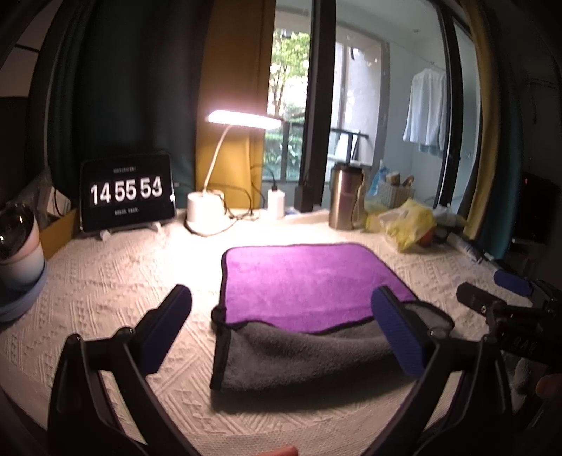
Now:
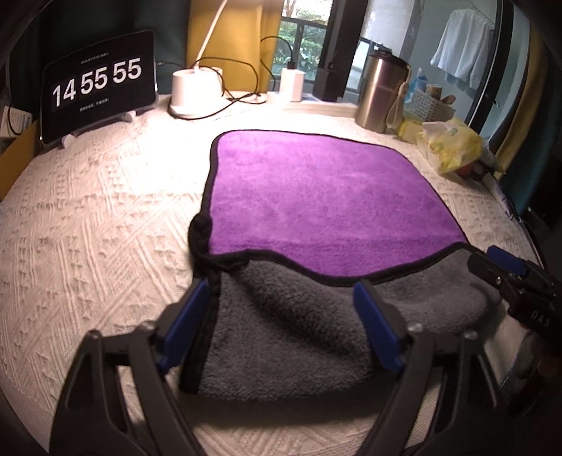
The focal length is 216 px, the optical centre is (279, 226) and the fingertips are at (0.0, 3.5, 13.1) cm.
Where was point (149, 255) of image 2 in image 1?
[188, 323]
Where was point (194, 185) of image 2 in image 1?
[213, 285]
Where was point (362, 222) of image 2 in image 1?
[322, 301]
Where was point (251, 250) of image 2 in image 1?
[249, 319]
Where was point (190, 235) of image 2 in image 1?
[213, 313]
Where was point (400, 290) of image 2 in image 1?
[344, 336]
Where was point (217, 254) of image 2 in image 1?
[230, 322]
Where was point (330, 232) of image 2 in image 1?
[298, 309]
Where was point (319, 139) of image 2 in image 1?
[296, 248]
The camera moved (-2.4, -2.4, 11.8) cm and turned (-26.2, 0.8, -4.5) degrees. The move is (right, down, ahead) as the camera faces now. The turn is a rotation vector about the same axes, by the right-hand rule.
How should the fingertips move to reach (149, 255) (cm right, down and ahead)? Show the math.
Match in image 1: (188, 323)
Lens distortion: too large to triangulate
Depth by eye ≈ 13.6 cm
Right of the camera ≈ -9.5 cm
Down from the camera ≈ 2.1 cm
Offset = (right, down, depth) - fingertips = (-9.5, 2.1, 13.6) - (0.0, 3.5, 13.1) = (-9.5, -1.4, 0.5) cm
Would the fingertips close on that exact spot? no
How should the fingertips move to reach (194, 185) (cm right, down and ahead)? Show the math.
Match in image 1: (213, 285)
Lens distortion: small
Without the rotation = (213, 285) rotated by (26.2, -0.8, 4.5) degrees = (210, 179)
Shift in x = 210 - 194 = 16 px
Pixels from centre = 210 - 279 = -69 px
Depth = (focal length × move right - pixels from centre × move ahead) / shift = (216 × (-2.4) - (-69) × 11.8) / 16 = (-518.4 - (-814.2)) / 16 = 295.8 / 16 = 18.5 cm
Right of the camera ≈ -7.8 cm
Down from the camera ≈ -3.8 cm
Offset = (right, down, depth) - fingertips = (-7.8, -3.8, 18.5) - (0.0, 3.5, 13.1) = (-7.8, -7.3, 5.4) cm
Would the fingertips close on that exact spot? no
